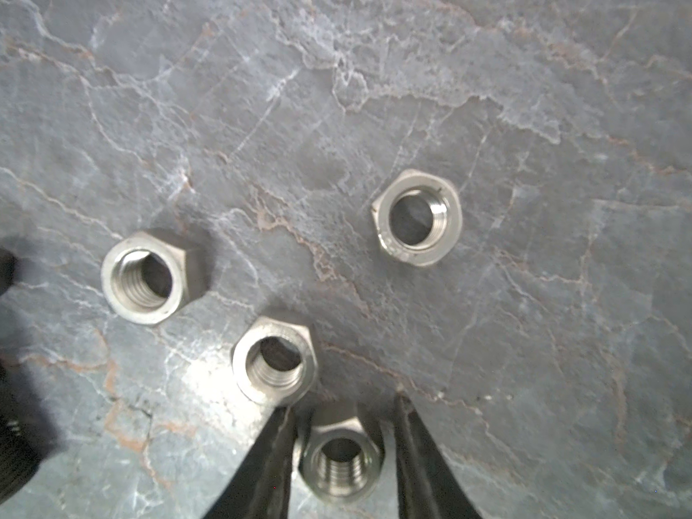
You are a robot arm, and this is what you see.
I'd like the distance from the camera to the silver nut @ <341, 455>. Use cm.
9.5

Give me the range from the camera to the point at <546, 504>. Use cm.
10.1

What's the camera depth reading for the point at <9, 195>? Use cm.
8.3

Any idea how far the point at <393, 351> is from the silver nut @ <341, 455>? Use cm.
3.5

